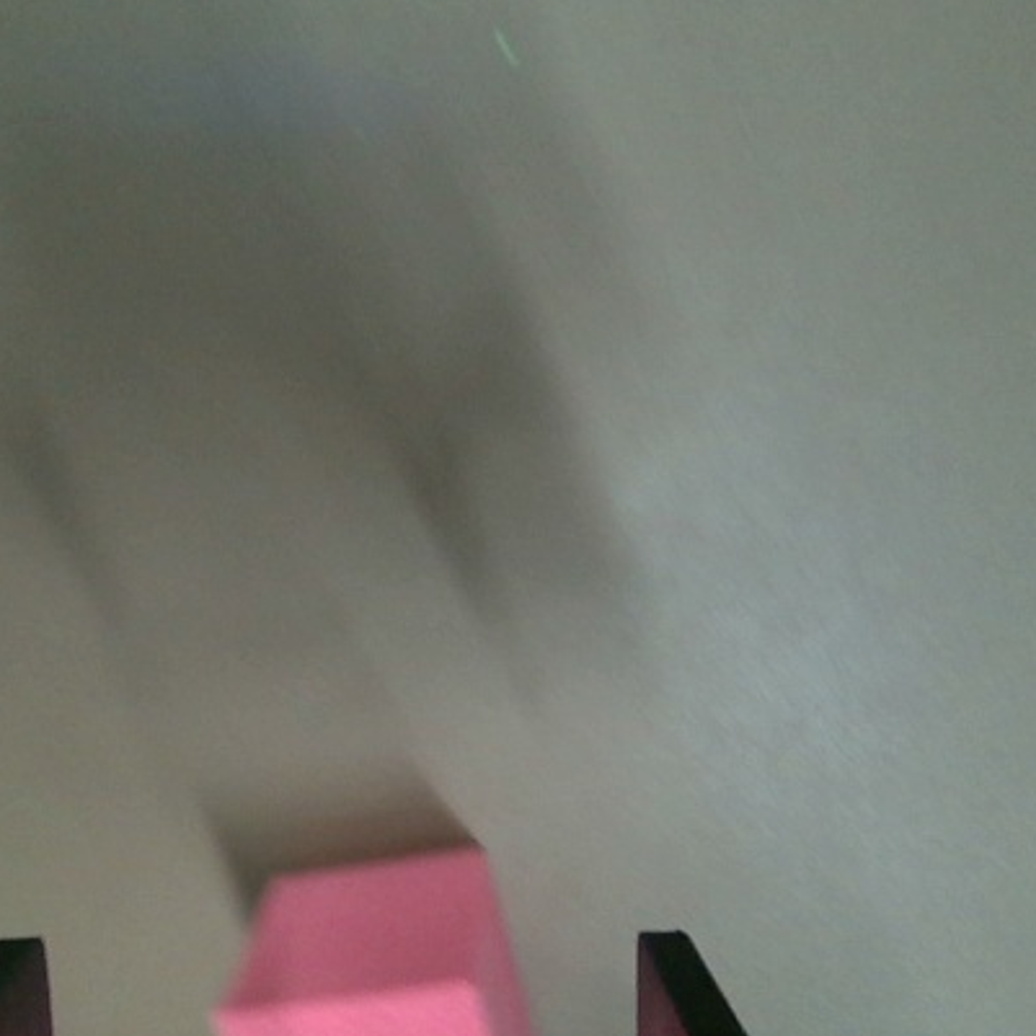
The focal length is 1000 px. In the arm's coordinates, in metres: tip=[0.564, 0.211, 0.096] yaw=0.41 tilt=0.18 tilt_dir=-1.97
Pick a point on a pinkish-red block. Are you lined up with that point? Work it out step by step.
Pinkish-red block: at (373, 1029)
Spot straight below the gripper: (415, 725)
Gap right in the image: about -0.003 m
Gap up in the image: about -0.047 m
Image right, in the arm's axes = (cos(yaw), sin(yaw)) = (cos(0.41), sin(0.41)) = (0.917, 0.399)
Image up, in the arm's axes = (-sin(yaw), cos(yaw)) = (-0.399, 0.917)
Move = gap right * image right + gap up * image up = -0.003 * (0.917, 0.399) + (-0.047) * (-0.399, 0.917) = (0.016, -0.044) m
Goal = tip + move = (0.564, 0.211) + (0.016, -0.044) = (0.580, 0.167) m
Length of the move = sqrt(0.016^2 + (-0.044)^2) = 0.047 m
Lined up (within 0.02 m)? 0.047 >= 0.02, so no
